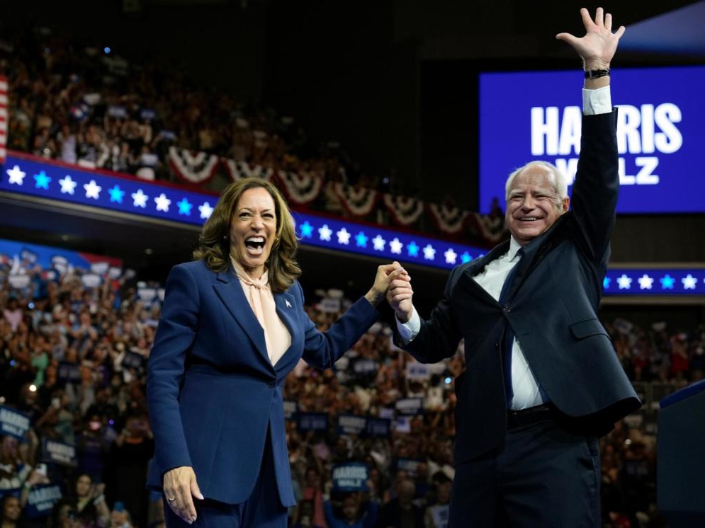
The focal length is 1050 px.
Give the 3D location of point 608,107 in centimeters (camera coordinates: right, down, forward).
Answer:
(63, -38, 260)

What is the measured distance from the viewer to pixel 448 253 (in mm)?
16956

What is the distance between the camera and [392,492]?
29.3 ft

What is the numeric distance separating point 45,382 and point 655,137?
1190cm

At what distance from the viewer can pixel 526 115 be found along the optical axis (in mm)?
17792

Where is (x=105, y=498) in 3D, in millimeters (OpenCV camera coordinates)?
(-1861, 1768, 7865)

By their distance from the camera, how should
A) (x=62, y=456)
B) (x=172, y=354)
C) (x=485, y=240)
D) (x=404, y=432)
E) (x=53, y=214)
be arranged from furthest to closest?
(x=485, y=240)
(x=53, y=214)
(x=404, y=432)
(x=62, y=456)
(x=172, y=354)

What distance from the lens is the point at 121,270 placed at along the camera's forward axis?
558 inches

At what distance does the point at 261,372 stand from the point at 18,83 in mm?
10936

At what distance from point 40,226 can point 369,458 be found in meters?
6.94

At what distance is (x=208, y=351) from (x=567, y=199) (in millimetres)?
1052

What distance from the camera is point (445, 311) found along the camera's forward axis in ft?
9.85

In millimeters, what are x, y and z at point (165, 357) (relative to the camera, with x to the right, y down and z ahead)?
(-455, 227, 2545)

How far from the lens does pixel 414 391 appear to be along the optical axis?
38.1 ft

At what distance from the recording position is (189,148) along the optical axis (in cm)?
1454

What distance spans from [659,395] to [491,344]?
13.6 meters

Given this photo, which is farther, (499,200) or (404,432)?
(499,200)

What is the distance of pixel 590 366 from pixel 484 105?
52.1ft

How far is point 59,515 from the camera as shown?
7.11 meters

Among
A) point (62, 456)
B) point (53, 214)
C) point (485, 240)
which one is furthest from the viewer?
point (485, 240)

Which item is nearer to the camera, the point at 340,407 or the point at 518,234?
the point at 518,234

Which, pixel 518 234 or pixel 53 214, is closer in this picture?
pixel 518 234

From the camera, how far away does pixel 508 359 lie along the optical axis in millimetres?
2633
